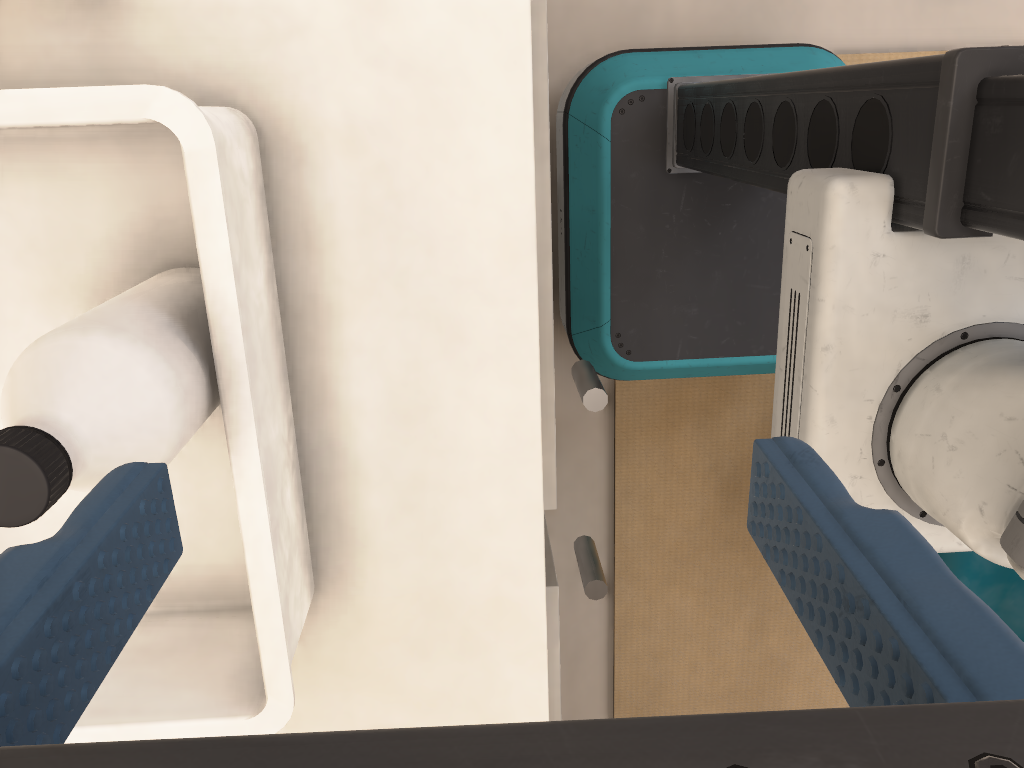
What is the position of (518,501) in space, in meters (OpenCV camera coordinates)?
(0.005, 0.092, 0.652)

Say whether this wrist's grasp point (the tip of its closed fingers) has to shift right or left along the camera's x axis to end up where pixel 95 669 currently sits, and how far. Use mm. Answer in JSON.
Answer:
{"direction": "left", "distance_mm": 54}

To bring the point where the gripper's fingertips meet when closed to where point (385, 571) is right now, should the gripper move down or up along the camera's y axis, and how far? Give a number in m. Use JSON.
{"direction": "down", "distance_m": 0.128}

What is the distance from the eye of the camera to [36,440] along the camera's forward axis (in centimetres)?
34.9

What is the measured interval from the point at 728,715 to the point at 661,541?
1669 millimetres

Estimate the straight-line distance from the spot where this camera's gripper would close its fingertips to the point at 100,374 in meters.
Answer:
0.300

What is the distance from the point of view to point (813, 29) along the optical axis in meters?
1.420

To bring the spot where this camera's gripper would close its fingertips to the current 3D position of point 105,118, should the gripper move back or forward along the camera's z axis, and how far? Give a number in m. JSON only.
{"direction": "forward", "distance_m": 0.257}

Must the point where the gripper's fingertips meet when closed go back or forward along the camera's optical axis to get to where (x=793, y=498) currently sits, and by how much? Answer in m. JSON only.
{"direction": "back", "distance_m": 0.023}

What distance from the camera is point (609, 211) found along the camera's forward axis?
4.038ft

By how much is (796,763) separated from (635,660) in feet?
5.958

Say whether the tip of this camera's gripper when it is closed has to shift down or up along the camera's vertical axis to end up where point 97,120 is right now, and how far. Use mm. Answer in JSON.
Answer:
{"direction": "up", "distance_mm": 154}

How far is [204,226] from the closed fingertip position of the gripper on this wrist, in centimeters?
33.2

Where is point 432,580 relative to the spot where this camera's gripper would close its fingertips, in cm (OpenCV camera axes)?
(-5.5, 13.6, 50.7)

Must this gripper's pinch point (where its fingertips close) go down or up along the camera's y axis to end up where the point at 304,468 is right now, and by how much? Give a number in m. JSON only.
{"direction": "down", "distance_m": 0.043}

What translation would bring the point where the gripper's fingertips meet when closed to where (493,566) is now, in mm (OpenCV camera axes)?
(-6, 125, 506)

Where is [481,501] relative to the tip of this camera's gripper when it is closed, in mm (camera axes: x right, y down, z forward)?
(-15, 70, 488)

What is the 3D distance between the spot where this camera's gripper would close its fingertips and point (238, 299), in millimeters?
330

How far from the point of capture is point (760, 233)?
49.28 inches

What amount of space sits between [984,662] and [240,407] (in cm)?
42.7
